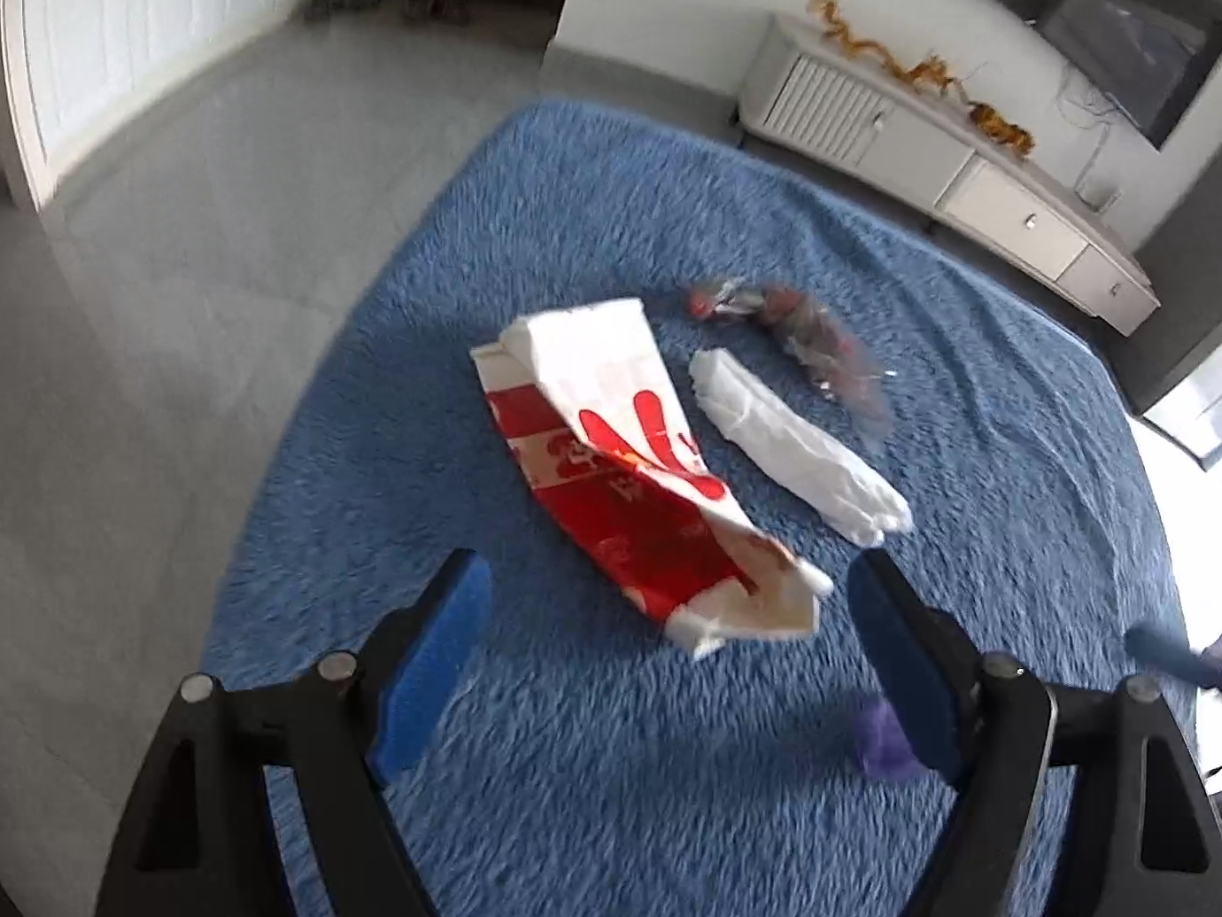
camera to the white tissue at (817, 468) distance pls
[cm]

20.5 cm from the camera.

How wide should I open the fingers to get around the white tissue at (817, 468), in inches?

My estimate is 1.1 in.

